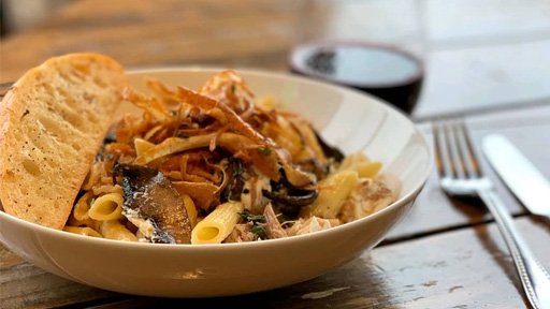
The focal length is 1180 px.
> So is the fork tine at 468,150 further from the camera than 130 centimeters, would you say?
Nope
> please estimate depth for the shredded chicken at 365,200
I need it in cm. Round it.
64 centimeters
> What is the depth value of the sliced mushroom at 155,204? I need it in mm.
582 millimeters
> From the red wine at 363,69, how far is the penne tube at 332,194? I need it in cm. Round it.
23 centimeters
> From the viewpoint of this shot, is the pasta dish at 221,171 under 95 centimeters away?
Yep
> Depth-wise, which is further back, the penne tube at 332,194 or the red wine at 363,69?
The red wine
